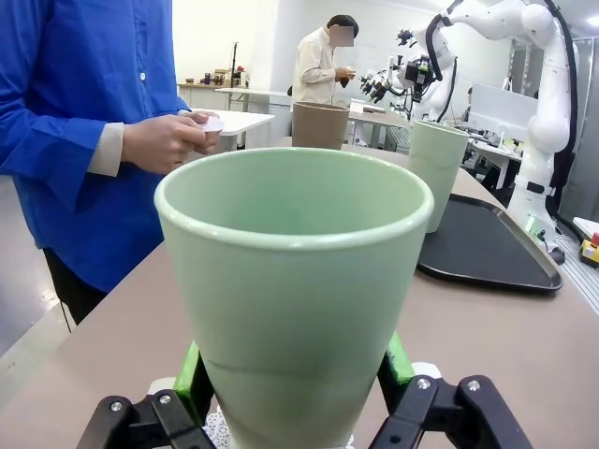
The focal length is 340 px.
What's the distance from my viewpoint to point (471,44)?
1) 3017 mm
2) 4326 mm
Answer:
2
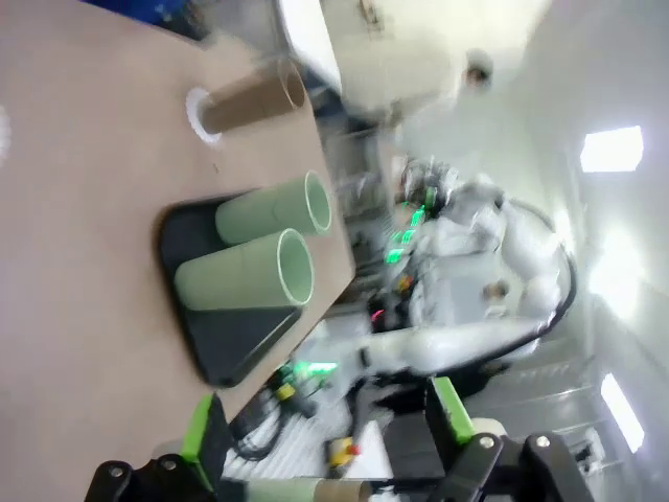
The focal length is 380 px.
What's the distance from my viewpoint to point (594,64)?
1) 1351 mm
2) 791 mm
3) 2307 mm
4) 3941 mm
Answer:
3
